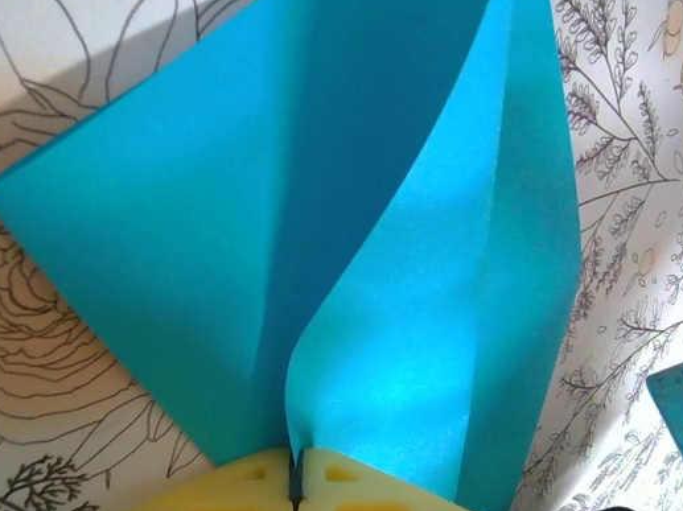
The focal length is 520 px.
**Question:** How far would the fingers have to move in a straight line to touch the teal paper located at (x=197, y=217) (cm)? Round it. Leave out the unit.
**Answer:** 5

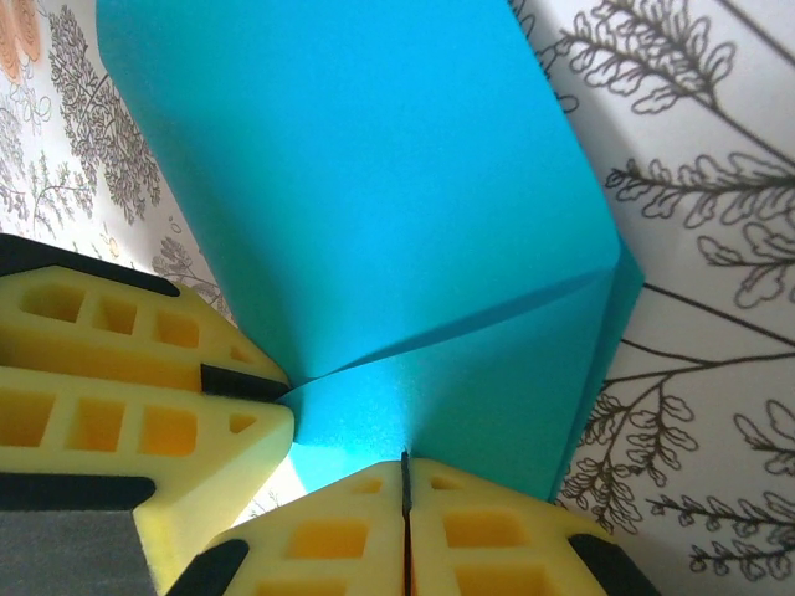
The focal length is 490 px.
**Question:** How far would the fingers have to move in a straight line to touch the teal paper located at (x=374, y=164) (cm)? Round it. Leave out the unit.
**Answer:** 6

